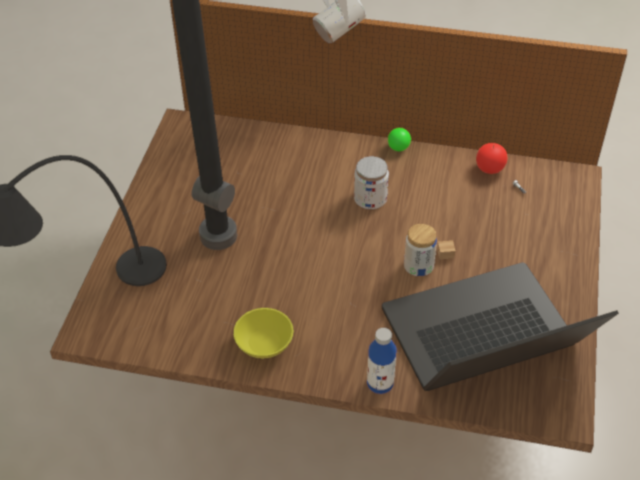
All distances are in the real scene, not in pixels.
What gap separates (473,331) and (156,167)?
88.6 centimetres

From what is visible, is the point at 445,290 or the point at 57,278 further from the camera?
the point at 57,278

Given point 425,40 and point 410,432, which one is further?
point 410,432

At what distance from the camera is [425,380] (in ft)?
6.593

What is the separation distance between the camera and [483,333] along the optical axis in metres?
2.087

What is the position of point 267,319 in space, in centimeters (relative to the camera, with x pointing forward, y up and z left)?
(210.9, -16.8, 11.1)

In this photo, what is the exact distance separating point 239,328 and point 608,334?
1.263m

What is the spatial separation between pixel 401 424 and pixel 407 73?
922mm

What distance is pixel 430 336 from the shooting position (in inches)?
81.98

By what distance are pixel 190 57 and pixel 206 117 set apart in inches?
6.03

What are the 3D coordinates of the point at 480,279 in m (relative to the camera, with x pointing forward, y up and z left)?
(2.187, -0.086, -0.351)

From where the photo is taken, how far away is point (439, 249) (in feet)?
7.330

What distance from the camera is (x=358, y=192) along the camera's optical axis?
7.619 ft

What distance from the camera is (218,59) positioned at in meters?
2.636

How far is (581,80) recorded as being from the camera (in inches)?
96.33

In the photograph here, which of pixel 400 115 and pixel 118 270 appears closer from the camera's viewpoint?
pixel 118 270

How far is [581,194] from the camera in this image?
7.803 feet
